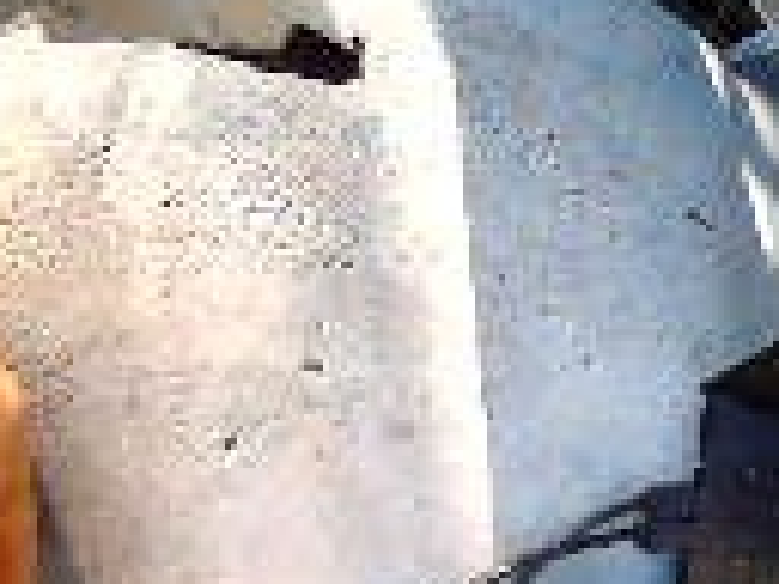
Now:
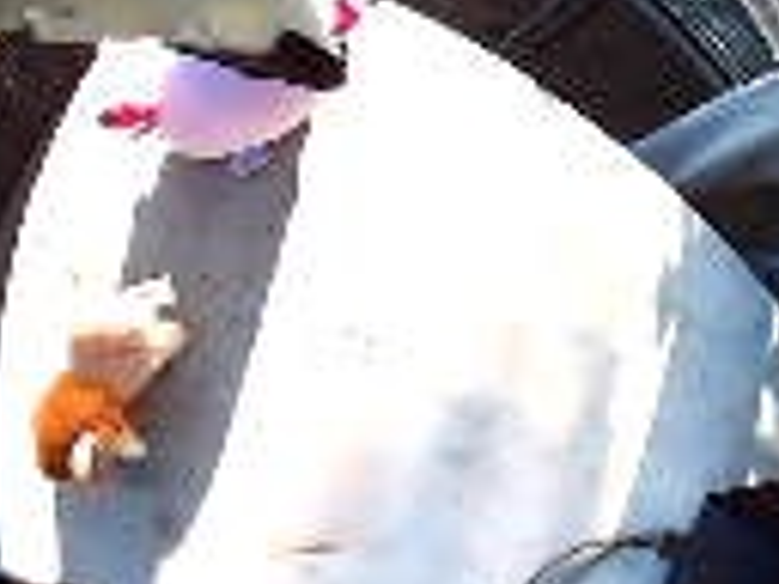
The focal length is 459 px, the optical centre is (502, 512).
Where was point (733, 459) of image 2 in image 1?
[734, 314]
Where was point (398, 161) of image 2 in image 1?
out of view
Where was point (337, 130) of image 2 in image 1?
out of view
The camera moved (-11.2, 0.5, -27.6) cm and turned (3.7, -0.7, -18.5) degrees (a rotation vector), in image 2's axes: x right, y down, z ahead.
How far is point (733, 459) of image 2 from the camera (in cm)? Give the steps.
Match in image 1: (734, 314)
Lens distortion: too large to triangulate
Depth ~ 51.6 cm
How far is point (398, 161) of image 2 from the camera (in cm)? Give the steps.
Match in image 1: out of view, so can't triangulate
Depth ~ 30.5 cm
